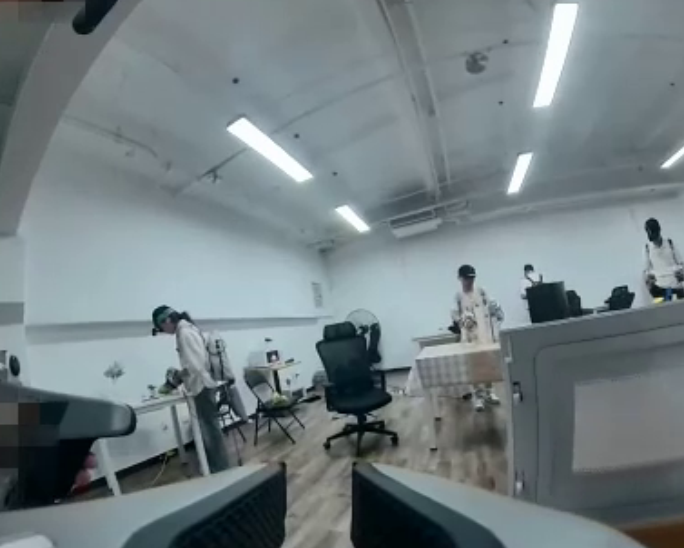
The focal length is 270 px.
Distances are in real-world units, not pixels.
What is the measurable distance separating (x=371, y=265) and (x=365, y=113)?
312.8 cm

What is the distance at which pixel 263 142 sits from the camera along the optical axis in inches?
93.05

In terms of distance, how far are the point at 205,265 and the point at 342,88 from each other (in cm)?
249.1

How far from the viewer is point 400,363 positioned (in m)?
4.88

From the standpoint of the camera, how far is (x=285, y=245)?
15.940ft

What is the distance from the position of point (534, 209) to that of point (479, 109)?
2366 mm

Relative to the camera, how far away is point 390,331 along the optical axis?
5.12 m

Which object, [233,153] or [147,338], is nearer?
[147,338]

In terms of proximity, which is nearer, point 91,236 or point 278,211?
point 91,236

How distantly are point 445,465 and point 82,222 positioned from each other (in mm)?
3666

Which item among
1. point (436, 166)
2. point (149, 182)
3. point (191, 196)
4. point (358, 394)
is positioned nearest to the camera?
point (358, 394)

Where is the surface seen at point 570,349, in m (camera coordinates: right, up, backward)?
(0.225, -0.063, -0.221)

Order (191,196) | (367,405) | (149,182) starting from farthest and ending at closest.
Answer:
(191,196) → (149,182) → (367,405)

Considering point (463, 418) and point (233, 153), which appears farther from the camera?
point (233, 153)

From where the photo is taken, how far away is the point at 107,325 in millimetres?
1976

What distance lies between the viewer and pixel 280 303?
4313 millimetres

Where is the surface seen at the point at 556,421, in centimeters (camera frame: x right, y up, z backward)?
(22.5, -13.9, -21.6)

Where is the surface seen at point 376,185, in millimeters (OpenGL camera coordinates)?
(559, 1431, -4474)

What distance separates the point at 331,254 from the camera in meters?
6.07

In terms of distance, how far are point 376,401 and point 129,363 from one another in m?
2.30

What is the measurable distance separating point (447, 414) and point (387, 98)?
3390mm

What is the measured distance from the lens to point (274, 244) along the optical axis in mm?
4610

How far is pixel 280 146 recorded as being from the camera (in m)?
2.50
